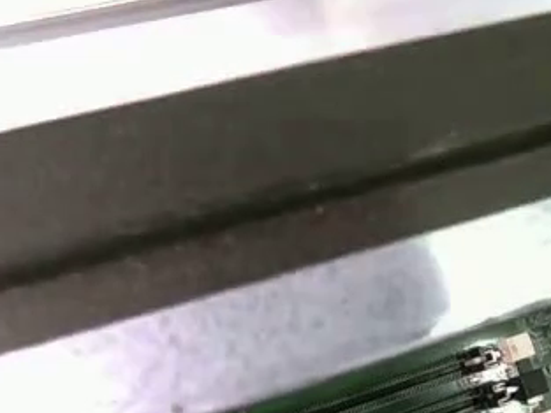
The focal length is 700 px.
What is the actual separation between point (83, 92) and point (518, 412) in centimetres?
16.1

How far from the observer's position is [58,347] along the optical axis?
38 mm

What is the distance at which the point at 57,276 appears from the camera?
3.9 cm

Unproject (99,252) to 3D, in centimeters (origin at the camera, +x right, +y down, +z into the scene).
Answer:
(-0.9, 0.3, 3.9)

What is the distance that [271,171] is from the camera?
41mm

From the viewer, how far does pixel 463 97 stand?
0.043 metres

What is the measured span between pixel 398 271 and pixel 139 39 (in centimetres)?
21.0

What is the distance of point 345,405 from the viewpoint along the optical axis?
0.180 m

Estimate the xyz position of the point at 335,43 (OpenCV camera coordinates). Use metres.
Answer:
(0.021, -0.055, 0.240)

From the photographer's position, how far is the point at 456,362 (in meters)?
0.184

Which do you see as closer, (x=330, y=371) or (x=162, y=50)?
(x=330, y=371)

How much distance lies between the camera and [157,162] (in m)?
0.040

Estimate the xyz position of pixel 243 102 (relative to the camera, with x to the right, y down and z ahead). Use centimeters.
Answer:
(-0.2, -0.6, 4.2)

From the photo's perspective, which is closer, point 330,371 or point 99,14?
point 330,371

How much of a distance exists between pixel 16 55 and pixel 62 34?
0.050ft

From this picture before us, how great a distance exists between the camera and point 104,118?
0.041 m

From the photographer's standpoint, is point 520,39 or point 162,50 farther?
point 162,50

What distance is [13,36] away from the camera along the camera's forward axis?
9.22 inches
